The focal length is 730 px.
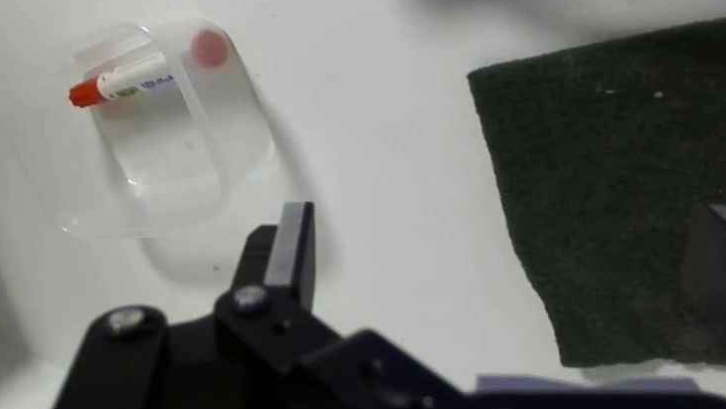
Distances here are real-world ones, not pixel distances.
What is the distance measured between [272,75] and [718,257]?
0.860 feet

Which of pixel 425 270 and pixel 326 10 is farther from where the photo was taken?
pixel 425 270

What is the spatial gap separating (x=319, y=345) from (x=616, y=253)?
8.83 inches

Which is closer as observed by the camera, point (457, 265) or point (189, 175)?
point (457, 265)

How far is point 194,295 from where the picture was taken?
0.504 m

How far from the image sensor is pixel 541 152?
299 mm

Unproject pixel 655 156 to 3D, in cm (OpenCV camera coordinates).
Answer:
(11.0, -1.8, 27.0)

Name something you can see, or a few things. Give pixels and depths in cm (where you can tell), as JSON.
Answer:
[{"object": "black fabric", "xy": [661, 187], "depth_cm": 27.4}, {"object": "clear bowl", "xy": [168, 139]}]

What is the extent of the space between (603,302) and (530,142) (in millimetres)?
78

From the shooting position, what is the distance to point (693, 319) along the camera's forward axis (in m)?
0.297

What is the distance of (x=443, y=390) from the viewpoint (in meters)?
0.091

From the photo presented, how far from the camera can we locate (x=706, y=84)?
25.1 cm

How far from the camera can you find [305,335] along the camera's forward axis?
108 mm

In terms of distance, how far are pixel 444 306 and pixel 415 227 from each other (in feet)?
0.154

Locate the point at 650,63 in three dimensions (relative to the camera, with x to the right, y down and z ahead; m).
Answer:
(0.105, -0.052, 0.260)

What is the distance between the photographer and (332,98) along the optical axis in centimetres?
35.7

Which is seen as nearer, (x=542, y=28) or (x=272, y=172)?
(x=542, y=28)

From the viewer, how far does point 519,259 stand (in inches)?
12.85
